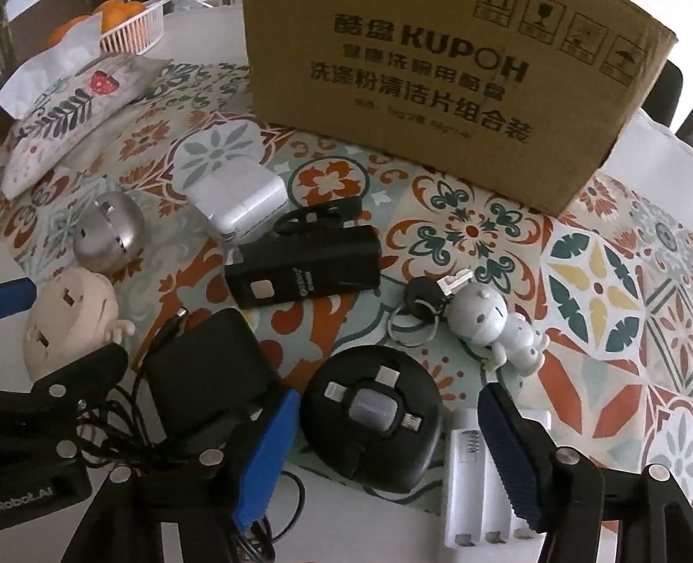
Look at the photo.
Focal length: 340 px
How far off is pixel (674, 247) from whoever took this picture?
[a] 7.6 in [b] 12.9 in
[a] 7.6 in
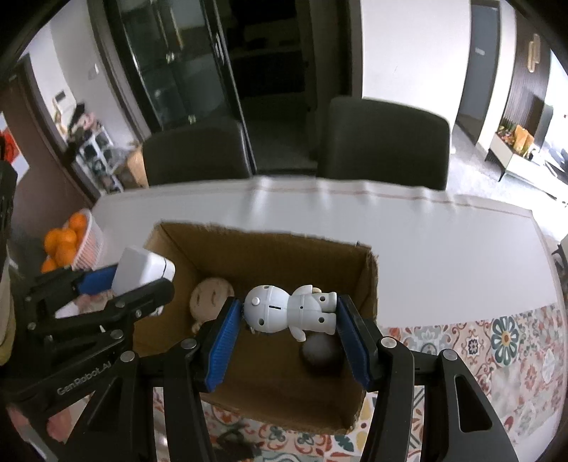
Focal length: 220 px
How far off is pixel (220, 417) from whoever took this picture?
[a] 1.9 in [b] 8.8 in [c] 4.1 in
[b] 8.8 in
